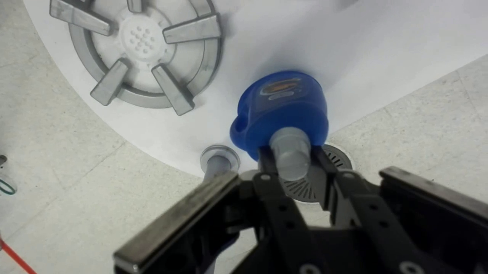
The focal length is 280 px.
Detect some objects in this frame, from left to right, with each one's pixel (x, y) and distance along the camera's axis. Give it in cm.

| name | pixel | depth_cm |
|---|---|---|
| round metal drain | [148, 53] | 24.1 |
| gray metal pole | [217, 165] | 28.6 |
| round metal drain | [300, 190] | 87.4 |

